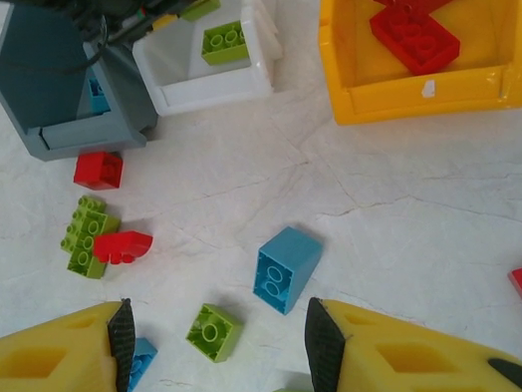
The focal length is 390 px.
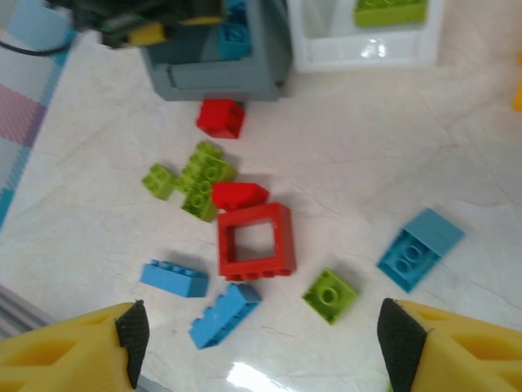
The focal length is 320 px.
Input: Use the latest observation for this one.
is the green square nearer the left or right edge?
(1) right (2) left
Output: 2
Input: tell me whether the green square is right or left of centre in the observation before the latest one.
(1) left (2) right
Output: 1
